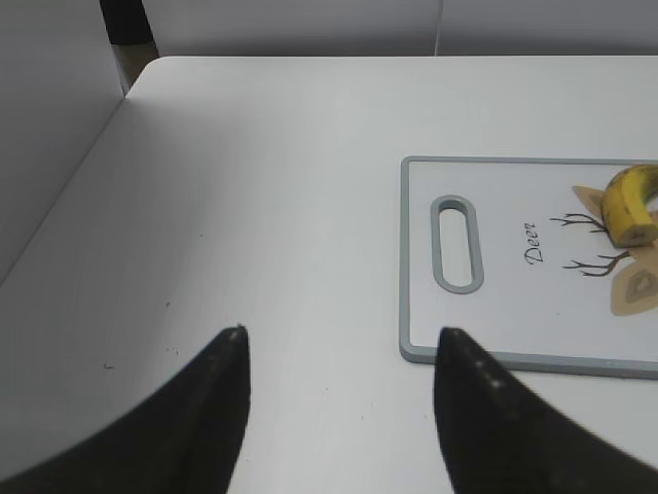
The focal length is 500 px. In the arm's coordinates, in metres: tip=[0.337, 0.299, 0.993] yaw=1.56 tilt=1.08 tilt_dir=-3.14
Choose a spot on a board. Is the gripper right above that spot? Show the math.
Board: pixel (514, 298)
Going straight down, the gripper lands: below the picture
Gap right in the picture ≈ 0.136 m
Gap up in the picture ≈ 0.171 m
Picture right, in the arm's axes = (cos(yaw), sin(yaw)) = (cos(1.56), sin(1.56)) = (0.011, 1.000)
Picture up, in the arm's axes = (-sin(yaw), cos(yaw)) = (-1.000, 0.011)
Move = gap right × picture right + gap up × picture up = 0.136 × (0.011, 1.000) + 0.171 × (-1.000, 0.011) = (-0.170, 0.138) m
New position = tip + move = (0.337, 0.299) + (-0.170, 0.138) = (0.167, 0.437) m
Distance to move = √((-0.170)² + 0.138²) = 0.219 m
Lined up (within 0.02 m)? 0.219 ≥ 0.02, so no
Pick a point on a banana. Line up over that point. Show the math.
Banana: pixel (628, 204)
Going straight down, the gripper lands: below the picture
Gap right in the picture ≈ 0.236 m
Gap up in the picture ≈ 0.241 m
Picture right, in the arm's axes = (cos(yaw), sin(yaw)) = (cos(1.56), sin(1.56)) = (0.011, 1.000)
Picture up, in the arm's axes = (-sin(yaw), cos(yaw)) = (-1.000, 0.011)
Move = gap right × picture right + gap up × picture up = 0.236 × (0.011, 1.000) + 0.241 × (-1.000, 0.011) = (-0.238, 0.239) m
New position = tip + move = (0.337, 0.299) + (-0.238, 0.239) = (0.099, 0.538) m
Distance to move = √((-0.238)² + 0.239²) = 0.337 m
Lined up before the move (within 0.02 m)? 0.337 ≥ 0.02, so no
